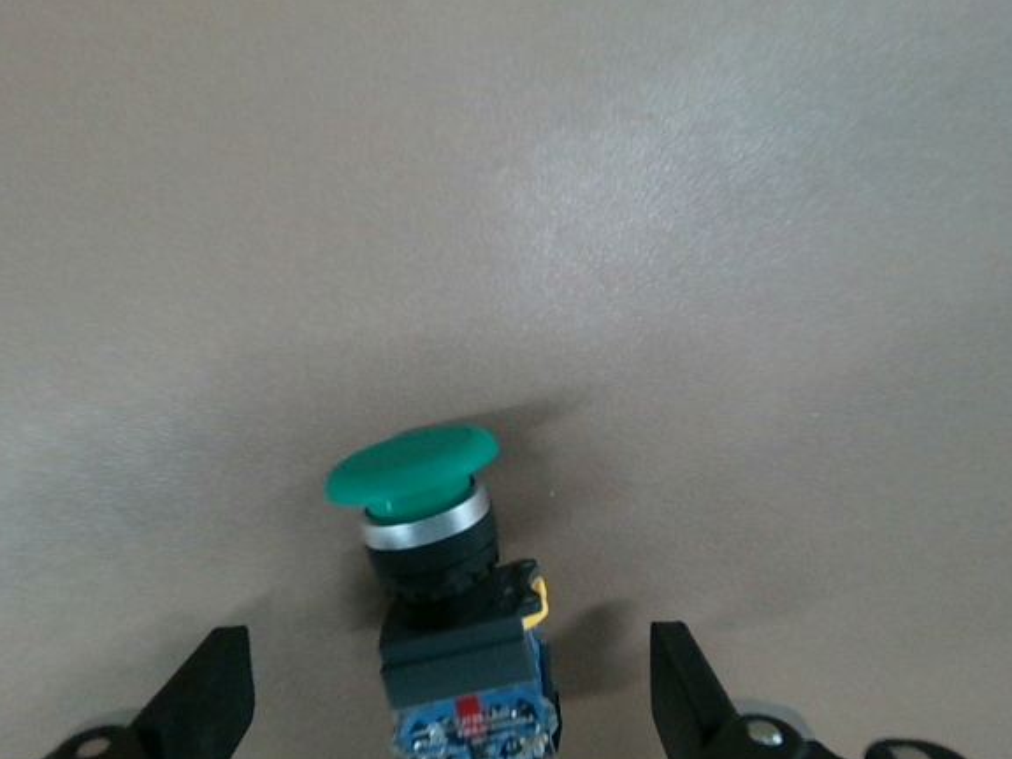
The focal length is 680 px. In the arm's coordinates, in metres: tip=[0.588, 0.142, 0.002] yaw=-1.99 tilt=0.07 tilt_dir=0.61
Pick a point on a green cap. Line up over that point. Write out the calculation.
Green cap: at (412, 475)
Going straight down, the gripper lands at: (451, 636)
Offset right in the picture ≈ -0.006 m
Offset up in the picture ≈ 0.043 m
Picture right, in the arm's axes = (cos(yaw), sin(yaw)) = (cos(-1.99), sin(-1.99)) = (-0.407, -0.913)
Picture up, in the arm's axes = (-sin(yaw), cos(yaw)) = (0.913, -0.407)
Move = offset right × picture right + offset up × picture up = -0.006 × (-0.407, -0.913) + 0.043 × (0.913, -0.407) = (0.042, -0.012) m
Target = tip + move = (0.588, 0.142) + (0.042, -0.012) = (0.630, 0.130) m
Length of the move = √(0.042² + (-0.012)²) = 0.044 m
Already lined up (within 0.02 m)? 0.044 ≥ 0.02, so no
